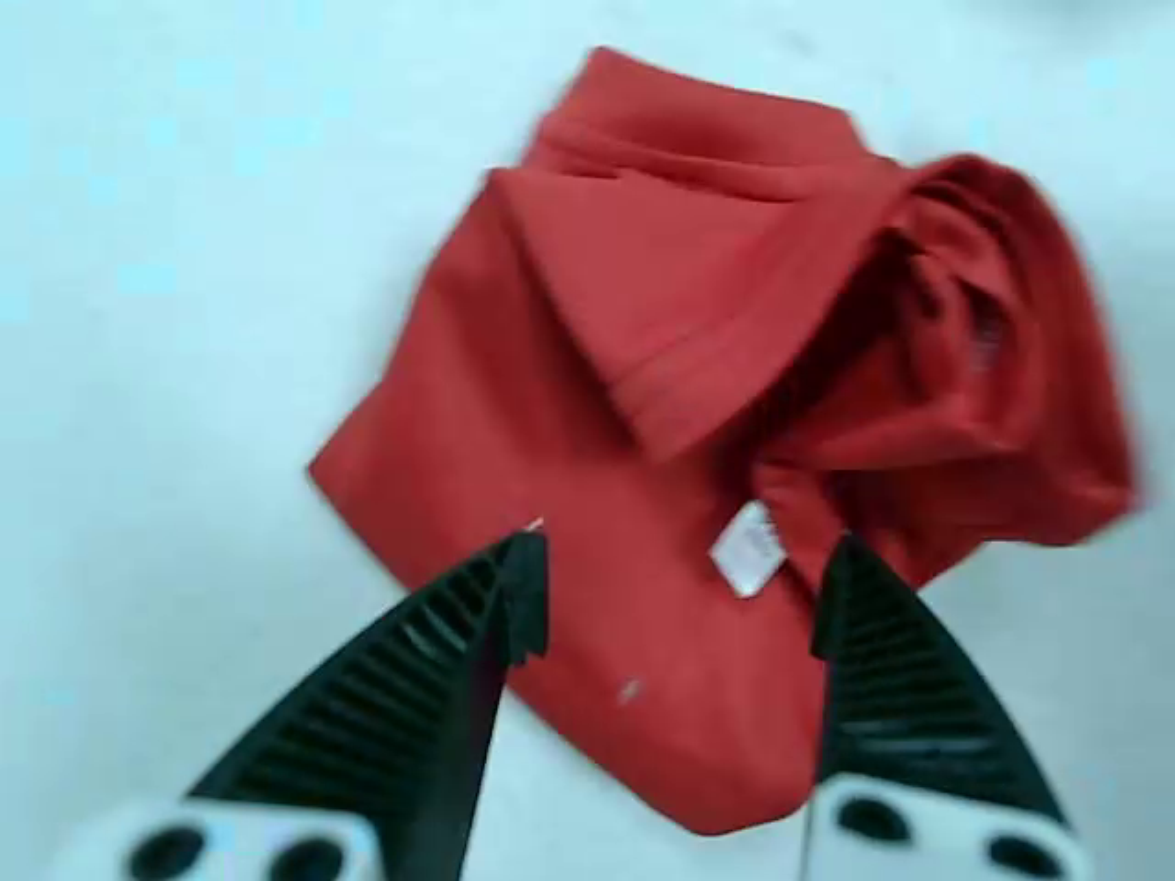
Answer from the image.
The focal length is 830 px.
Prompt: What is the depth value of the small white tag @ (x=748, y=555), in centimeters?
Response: Roughly 21.5 centimeters

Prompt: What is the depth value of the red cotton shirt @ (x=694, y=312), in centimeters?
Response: Roughly 20.2 centimeters

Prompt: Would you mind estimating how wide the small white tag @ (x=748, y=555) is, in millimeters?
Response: Roughly 17 millimeters

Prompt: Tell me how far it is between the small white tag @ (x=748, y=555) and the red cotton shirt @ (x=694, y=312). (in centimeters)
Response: Roughly 6.4 centimeters

